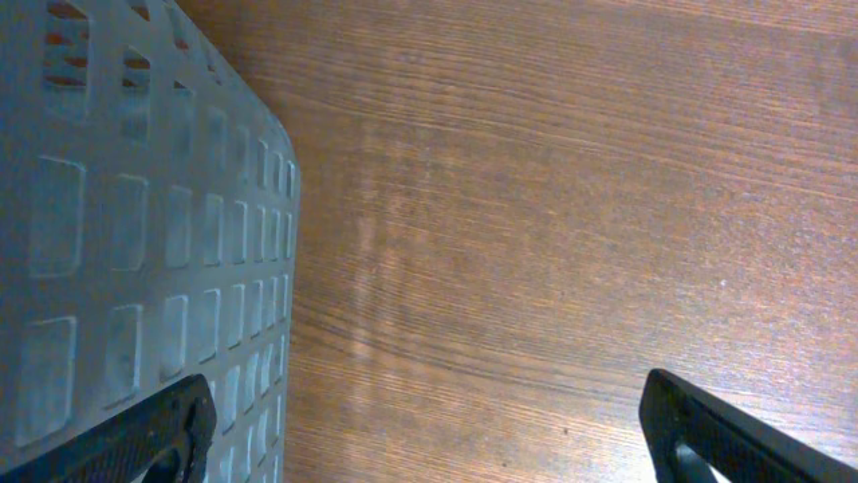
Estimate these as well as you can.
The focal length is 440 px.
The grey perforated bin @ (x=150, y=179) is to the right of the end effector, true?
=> No
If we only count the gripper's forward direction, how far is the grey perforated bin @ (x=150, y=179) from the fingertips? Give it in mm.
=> 55 millimeters
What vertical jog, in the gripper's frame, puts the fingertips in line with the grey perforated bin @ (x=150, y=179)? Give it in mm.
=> Up: 32 millimeters
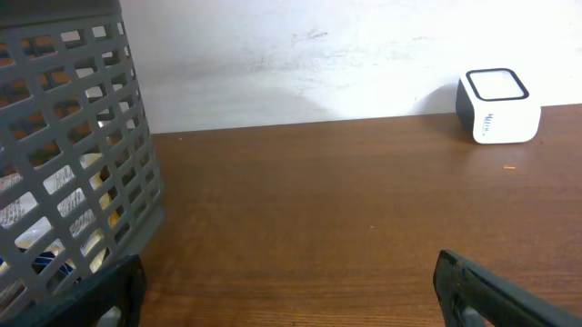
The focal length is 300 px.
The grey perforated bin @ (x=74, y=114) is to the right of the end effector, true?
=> No
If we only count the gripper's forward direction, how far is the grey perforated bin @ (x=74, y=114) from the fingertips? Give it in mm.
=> 167 millimeters
